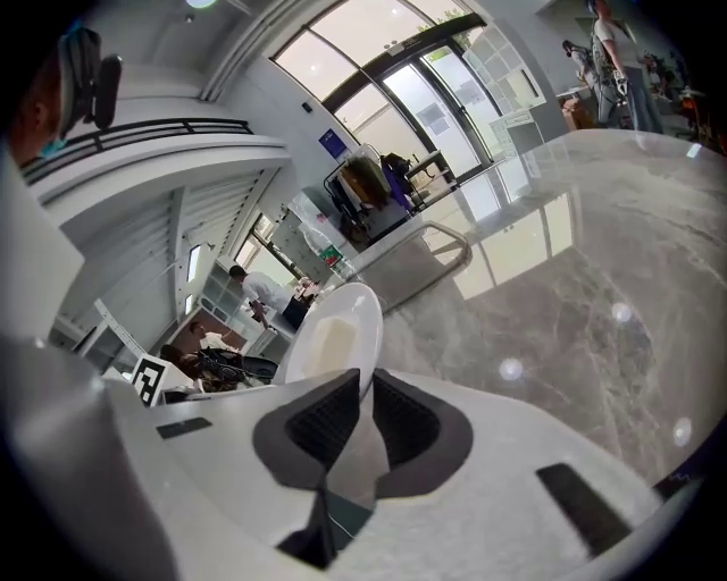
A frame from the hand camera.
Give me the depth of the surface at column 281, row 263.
About 4.34 m.
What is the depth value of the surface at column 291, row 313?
About 2.21 m.
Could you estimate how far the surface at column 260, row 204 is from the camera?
About 3.21 m.
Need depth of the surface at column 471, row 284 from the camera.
About 0.21 m.
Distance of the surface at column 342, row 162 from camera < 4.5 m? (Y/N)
Y.
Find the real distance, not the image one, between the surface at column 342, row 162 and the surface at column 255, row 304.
About 2.62 m.
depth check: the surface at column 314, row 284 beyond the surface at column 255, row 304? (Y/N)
Y.
